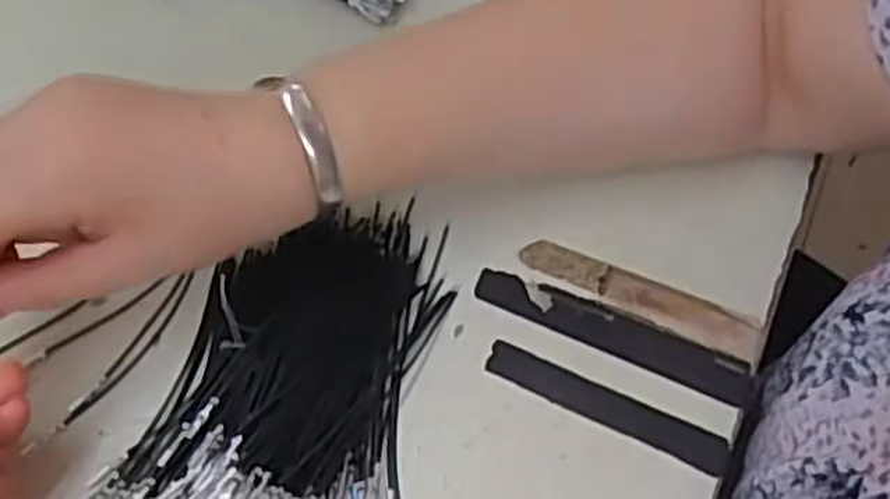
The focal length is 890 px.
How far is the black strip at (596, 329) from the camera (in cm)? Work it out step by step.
Edge pixels: (479, 276), (750, 390)
True span ≈ 11.9 cm
Apparent span = √((750 − 479)² + (390 − 276)²) = 294 px
Depth = focal length × true span ÷ apparent span = 890 × 11.9 ÷ 294 = 36.0 cm
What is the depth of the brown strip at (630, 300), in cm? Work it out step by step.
Edge pixels: (521, 248), (760, 348)
True span ≈ 10.7 cm
Apparent span = √((760 − 521)² + (348 − 248)²) = 259 px
Depth = focal length × true span ÷ apparent span = 890 × 10.7 ÷ 259 = 36.8 cm
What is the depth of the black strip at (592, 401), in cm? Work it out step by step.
Edge pixels: (491, 352), (726, 460)
True span ≈ 10.1 cm
Apparent span = √((726 − 491)² + (460 − 352)²) = 259 px
Depth = focal length × true span ÷ apparent span = 890 × 10.1 ÷ 259 = 34.7 cm
